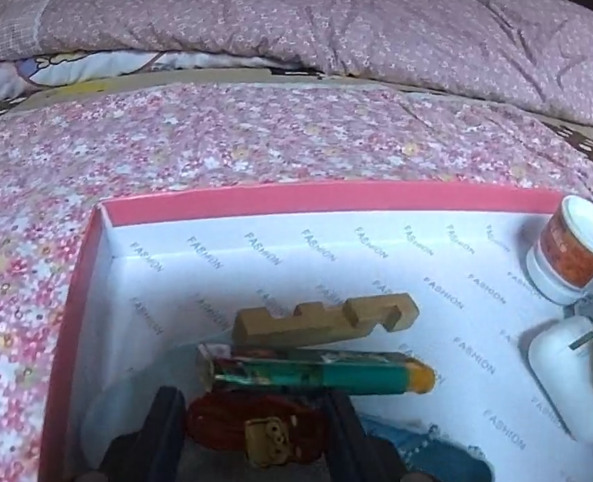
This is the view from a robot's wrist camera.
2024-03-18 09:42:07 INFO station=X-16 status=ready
Depth estimate for the teal tube near (316, 372), please. Report lengths in m.

Roughly 0.12 m

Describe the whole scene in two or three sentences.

A shallow box with a pink rim and a white, printed lining rests on pink floral bedding. Inside are a notched wooden piece, a green tube-like item with a yellow-orange end, a shiny reddish-brown item between the gripper's dark jaws, something blue, and white items at the right. More rumpled bedding lies behind the box.

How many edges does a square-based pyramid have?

A square-based pyramid has eight edges.

How far off is the pink-rimmed box near (323, 198) from whoever took this picture, in m?

Roughly 0.20 m

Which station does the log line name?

The log line names station X-16.

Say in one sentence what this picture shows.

A dark gripper reaches into a shallow pink-edged box of small objects that sits on a flowery bedspread.

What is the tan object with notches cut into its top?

It looks like a notched piece of wood, perhaps part of a wooden puzzle.

